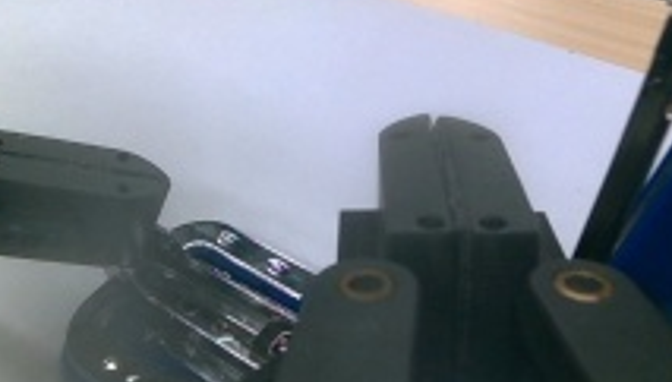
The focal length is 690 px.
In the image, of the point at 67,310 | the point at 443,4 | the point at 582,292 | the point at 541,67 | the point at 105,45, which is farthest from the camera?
the point at 443,4

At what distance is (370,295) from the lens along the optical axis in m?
0.069

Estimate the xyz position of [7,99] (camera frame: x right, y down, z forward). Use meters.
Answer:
(-0.128, -0.036, 0.273)

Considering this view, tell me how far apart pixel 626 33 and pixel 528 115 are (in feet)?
0.362

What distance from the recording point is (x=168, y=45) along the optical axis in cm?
29.3

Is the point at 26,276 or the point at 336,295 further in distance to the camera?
the point at 26,276

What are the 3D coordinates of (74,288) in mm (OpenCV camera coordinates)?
(-75, 28, 205)

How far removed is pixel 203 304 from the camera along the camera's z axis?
16.5 cm

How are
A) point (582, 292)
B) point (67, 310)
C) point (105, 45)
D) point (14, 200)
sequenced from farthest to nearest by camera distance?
point (105, 45) → point (67, 310) → point (14, 200) → point (582, 292)

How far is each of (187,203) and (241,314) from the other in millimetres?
72

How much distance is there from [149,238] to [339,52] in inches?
5.50

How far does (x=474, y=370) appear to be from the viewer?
8.0 centimetres

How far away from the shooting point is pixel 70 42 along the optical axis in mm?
301

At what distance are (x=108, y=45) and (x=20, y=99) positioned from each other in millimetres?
44

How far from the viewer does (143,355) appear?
0.547 feet

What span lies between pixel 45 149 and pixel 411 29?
176mm

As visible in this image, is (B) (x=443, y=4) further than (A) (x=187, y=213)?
Yes

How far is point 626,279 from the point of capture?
69mm

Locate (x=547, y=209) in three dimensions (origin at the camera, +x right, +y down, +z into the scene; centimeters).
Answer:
(6.6, 0.6, 21.2)

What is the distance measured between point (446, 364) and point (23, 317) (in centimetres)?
15.6

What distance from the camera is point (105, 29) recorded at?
30.6cm

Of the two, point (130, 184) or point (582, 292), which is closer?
point (582, 292)

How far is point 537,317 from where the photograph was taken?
0.217 feet
